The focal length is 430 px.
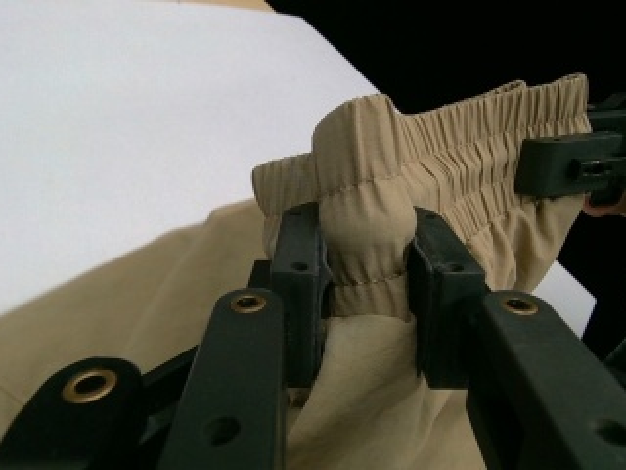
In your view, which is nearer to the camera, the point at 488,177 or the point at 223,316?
the point at 223,316

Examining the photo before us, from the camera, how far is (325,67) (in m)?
0.508

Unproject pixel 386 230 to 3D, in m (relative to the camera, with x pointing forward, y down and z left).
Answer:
(0.094, -0.001, -0.016)

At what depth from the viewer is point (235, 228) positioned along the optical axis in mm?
276

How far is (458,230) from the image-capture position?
157 millimetres

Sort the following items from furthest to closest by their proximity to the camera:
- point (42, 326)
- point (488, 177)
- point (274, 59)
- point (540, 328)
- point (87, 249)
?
point (274, 59), point (87, 249), point (42, 326), point (488, 177), point (540, 328)

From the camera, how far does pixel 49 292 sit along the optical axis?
20.7 centimetres

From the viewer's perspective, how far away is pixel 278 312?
2.85 inches

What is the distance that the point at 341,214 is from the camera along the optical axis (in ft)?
0.320

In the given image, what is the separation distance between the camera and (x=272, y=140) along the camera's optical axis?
368 millimetres

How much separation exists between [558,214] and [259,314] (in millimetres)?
148

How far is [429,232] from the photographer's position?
100 mm

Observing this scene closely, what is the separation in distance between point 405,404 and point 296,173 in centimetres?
6.4

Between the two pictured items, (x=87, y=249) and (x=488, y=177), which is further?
(x=87, y=249)

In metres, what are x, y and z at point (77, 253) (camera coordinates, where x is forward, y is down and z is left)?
(0.225, 0.010, 0.123)

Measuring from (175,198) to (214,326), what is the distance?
0.737ft

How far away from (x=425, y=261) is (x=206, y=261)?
0.186 metres

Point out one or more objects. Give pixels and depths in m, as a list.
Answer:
- elastic waistband [462, 147]: 0.161 m
